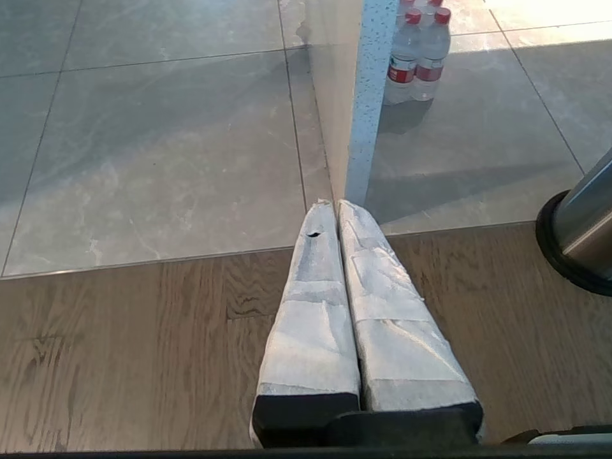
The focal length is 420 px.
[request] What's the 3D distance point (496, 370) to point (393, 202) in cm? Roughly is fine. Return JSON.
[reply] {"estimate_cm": 38}
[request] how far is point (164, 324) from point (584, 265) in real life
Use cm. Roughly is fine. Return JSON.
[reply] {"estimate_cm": 78}
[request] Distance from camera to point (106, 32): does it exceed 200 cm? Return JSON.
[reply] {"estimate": false}
